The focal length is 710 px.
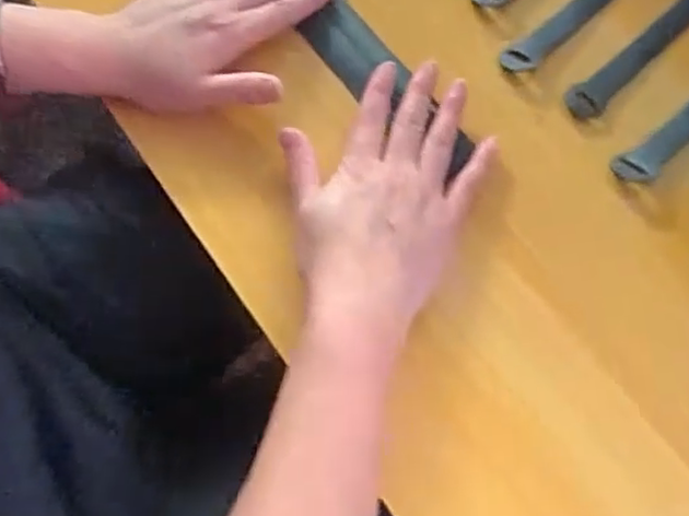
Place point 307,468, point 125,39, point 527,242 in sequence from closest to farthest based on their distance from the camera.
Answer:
point 307,468 < point 527,242 < point 125,39

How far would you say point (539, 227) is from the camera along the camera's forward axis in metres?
0.407

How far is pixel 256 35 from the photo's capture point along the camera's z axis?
454 millimetres

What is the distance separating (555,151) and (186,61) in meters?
0.231

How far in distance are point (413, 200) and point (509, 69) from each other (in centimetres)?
12.2

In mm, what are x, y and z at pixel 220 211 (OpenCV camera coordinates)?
(-73, -31, 451)

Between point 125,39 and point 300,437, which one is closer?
point 300,437

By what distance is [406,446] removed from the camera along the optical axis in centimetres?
37.3

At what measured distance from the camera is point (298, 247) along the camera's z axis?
39.0cm

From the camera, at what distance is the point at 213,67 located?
0.442 m

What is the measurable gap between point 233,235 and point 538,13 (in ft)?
0.820

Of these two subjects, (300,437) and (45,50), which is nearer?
(300,437)

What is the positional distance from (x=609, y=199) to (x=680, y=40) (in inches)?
5.28

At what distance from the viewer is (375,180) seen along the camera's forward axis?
1.309 feet

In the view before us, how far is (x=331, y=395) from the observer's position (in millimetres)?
347

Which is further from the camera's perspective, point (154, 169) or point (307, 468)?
point (154, 169)

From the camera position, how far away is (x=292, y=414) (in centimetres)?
34.8

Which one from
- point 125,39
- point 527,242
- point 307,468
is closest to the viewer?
point 307,468

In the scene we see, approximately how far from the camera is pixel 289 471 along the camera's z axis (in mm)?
343

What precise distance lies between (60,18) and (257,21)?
0.116 metres

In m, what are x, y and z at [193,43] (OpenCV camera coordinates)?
(-0.090, -0.133, 0.440)

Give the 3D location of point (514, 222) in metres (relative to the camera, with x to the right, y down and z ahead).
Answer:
(0.100, -0.022, 0.405)

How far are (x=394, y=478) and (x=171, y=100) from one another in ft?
0.858
